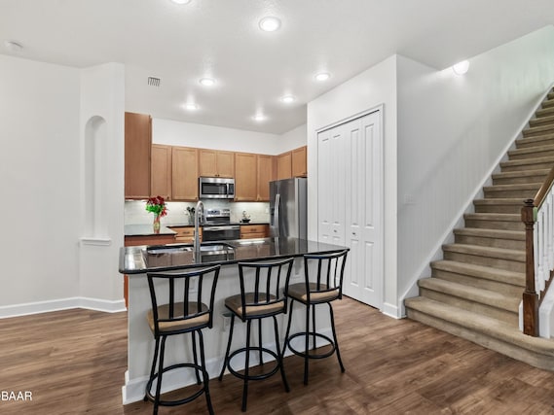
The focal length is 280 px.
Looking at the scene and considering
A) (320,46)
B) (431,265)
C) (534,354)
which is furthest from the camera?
(431,265)

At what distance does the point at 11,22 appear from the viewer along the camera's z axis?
2492mm

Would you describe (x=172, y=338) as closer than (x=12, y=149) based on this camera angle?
Yes

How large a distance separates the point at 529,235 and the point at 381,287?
145 cm

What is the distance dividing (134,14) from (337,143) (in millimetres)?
2712

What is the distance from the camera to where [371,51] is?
312 centimetres

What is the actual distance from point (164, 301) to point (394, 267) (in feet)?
8.07

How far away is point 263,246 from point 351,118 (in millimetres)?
2210

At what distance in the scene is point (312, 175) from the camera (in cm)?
447

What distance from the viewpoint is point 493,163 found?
430 cm

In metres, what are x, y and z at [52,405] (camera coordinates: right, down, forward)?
(-1.40, 1.24, 1.71)

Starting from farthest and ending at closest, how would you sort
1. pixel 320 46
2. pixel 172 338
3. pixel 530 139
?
pixel 530 139
pixel 320 46
pixel 172 338

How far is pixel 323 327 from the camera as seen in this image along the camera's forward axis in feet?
8.57

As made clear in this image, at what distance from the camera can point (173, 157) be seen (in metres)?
5.31

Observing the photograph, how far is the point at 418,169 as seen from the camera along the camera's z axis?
3402mm

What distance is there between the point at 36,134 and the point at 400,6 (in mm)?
3980

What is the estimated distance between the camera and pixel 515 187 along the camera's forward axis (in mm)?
3848

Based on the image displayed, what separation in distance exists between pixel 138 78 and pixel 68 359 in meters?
3.26

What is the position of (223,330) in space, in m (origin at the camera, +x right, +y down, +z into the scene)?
(-0.40, 0.92, 2.11)

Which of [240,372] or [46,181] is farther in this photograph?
[46,181]

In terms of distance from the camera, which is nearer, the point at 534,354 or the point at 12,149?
the point at 534,354

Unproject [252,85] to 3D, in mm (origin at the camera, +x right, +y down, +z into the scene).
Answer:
(-342, -1691, 3916)

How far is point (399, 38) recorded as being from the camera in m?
2.90
